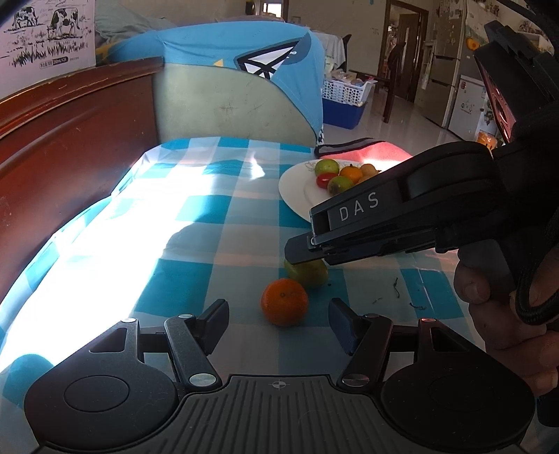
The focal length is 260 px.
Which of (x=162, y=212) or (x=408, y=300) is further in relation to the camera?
(x=162, y=212)

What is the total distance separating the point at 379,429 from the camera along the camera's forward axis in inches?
1.65

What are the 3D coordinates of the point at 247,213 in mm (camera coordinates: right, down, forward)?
(-35, -30, 278)

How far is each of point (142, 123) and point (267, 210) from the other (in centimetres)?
28.9

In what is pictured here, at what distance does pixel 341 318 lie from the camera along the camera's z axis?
113 millimetres

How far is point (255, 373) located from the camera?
0.150m

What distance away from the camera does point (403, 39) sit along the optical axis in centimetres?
328.4

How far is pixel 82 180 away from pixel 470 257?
377mm

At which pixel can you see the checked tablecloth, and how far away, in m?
[210,217], 0.269 m

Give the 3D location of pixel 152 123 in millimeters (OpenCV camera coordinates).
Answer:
(-235, -216, 401)

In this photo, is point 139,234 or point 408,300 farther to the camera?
point 139,234

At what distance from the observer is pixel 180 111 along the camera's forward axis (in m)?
0.422

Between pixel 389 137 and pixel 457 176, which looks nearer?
pixel 457 176

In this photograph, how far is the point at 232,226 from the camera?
25.9cm

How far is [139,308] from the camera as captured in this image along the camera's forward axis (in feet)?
0.578

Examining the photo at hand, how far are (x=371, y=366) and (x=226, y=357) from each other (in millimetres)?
117

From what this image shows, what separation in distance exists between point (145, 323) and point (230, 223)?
133 millimetres

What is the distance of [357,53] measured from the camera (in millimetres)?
3485
